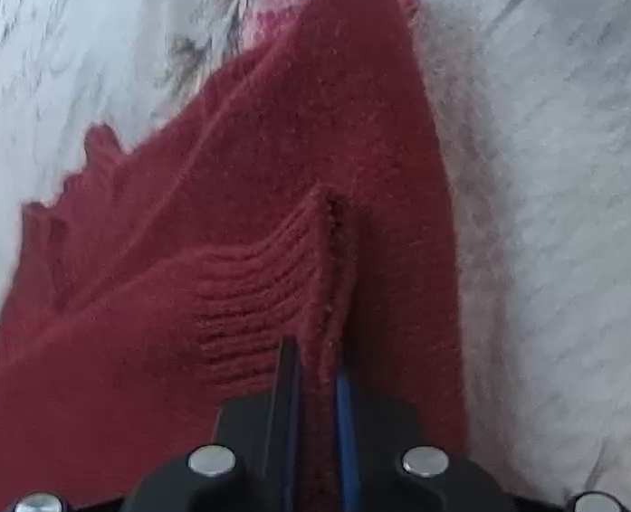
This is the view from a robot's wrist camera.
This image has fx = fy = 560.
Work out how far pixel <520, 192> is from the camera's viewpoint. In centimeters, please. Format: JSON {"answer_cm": 12.6}
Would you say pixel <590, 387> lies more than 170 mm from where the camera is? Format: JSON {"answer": false}
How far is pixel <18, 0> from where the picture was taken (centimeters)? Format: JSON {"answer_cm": 58.0}
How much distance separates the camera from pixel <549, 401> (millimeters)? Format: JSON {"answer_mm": 114}
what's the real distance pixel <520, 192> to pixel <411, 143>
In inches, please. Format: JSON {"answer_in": 1.4}
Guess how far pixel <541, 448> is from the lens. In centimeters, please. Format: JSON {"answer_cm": 11.3}
